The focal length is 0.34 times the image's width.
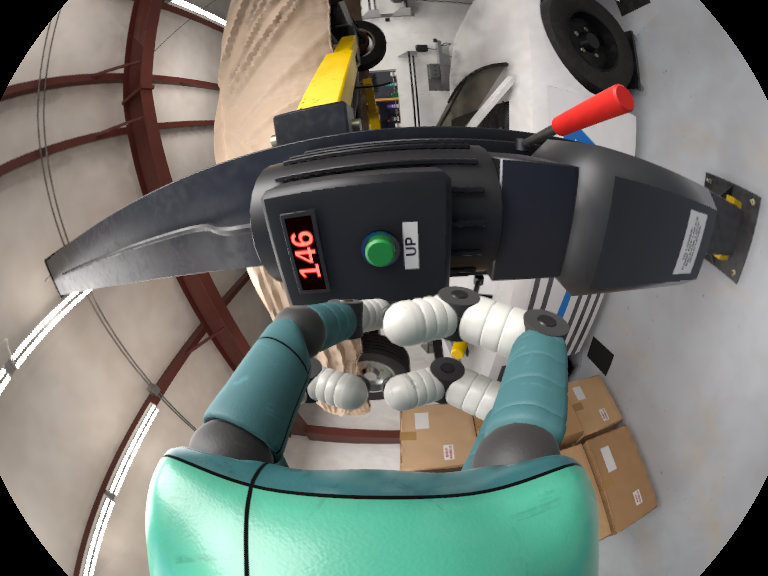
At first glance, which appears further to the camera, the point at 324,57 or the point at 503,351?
the point at 324,57

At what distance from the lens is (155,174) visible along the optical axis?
198.9 cm

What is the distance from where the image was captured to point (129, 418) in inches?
63.35

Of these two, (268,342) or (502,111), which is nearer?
(268,342)

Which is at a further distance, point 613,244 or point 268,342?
point 613,244

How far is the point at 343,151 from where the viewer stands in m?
0.248

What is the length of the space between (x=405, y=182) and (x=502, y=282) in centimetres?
148.6

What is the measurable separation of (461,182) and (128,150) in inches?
158.32

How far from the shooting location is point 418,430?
55.95 inches

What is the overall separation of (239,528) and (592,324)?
93.19 inches

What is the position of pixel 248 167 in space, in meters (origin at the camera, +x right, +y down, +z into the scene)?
(-0.237, -0.210, 0.373)

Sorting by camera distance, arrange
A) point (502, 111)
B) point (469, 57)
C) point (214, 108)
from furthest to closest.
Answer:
point (214, 108) → point (469, 57) → point (502, 111)

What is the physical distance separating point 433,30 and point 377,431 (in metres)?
7.407

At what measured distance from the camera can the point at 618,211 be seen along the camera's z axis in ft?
0.632

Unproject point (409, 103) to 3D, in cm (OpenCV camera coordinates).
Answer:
(41.9, -303.1, 346.9)

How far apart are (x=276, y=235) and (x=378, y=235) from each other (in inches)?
3.52

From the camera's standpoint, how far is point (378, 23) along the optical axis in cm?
265.1

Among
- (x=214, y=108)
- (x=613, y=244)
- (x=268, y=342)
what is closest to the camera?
(x=268, y=342)

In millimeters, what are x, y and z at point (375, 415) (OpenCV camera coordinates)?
(-188, 2820, 5225)

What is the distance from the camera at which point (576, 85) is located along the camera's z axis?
729 mm

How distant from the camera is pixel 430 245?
20.9cm

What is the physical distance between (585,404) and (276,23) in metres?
2.784

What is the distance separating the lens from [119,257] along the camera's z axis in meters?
0.471
